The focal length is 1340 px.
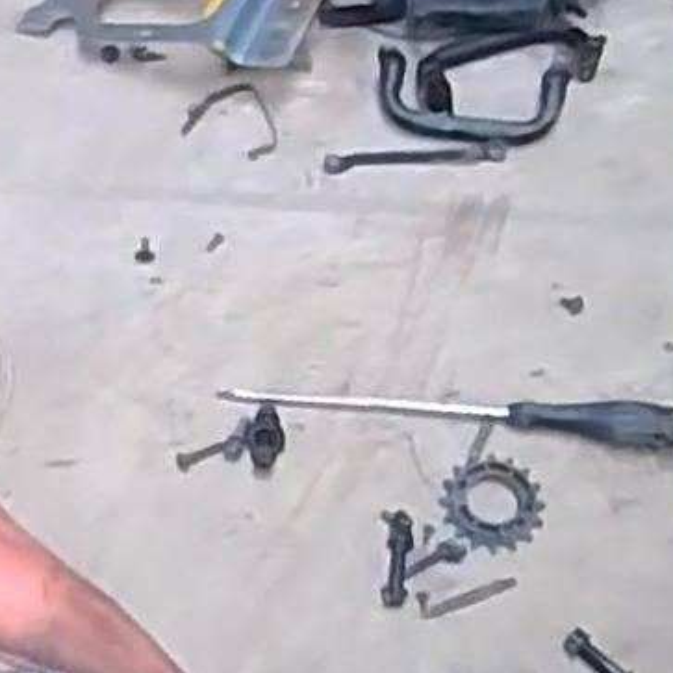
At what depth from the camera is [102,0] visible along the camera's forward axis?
112.1cm

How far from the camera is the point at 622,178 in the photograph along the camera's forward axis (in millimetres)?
1028

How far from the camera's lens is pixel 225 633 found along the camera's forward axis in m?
0.843

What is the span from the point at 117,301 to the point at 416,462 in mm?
249

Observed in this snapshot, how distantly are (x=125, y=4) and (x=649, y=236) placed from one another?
47.5cm

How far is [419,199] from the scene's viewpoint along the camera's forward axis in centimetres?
102.1

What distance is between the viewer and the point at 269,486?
0.899 m

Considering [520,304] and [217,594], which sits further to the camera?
[520,304]

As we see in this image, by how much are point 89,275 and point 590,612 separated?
1.394 feet

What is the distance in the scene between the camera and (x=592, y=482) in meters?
0.896

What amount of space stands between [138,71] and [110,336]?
9.95 inches

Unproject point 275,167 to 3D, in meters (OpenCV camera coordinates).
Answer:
(-0.048, -0.131, 1.036)

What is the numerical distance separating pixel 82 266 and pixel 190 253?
80mm

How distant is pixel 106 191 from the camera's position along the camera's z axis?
39.86 inches

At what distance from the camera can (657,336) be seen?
95.1 centimetres

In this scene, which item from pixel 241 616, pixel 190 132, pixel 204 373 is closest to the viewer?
pixel 241 616

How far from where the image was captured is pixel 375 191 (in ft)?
3.367

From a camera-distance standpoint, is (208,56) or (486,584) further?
(208,56)

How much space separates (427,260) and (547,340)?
0.109 metres

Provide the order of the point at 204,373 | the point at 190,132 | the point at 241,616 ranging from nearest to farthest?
the point at 241,616, the point at 204,373, the point at 190,132

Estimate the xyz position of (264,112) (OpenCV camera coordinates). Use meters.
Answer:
(-0.058, -0.180, 1.068)

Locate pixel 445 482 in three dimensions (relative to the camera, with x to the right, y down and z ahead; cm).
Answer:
(7.2, 9.7, 89.6)

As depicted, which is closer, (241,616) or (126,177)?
(241,616)
